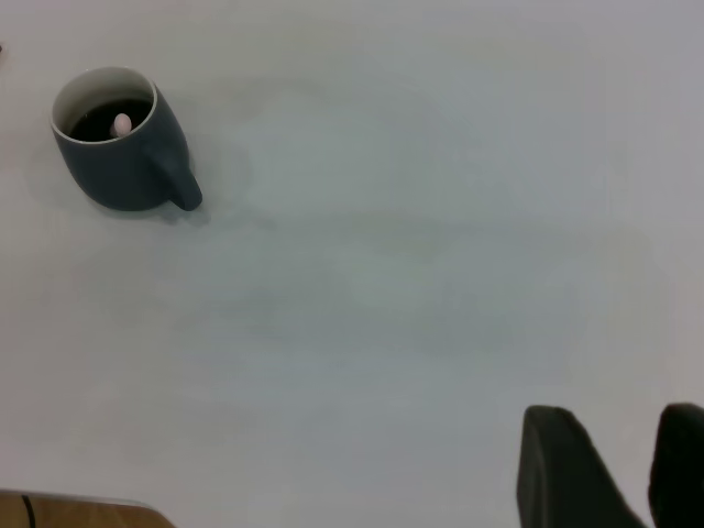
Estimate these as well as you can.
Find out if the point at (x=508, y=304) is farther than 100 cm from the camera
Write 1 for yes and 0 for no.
0
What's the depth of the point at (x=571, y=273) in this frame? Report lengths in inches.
about 22.0 in
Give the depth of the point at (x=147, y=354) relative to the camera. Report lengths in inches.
about 20.3 in
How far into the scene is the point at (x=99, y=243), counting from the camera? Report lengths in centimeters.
about 56.7 cm
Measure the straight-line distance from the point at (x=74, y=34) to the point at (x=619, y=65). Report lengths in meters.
about 0.554 m
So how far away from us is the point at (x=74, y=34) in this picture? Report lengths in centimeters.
about 69.1 cm
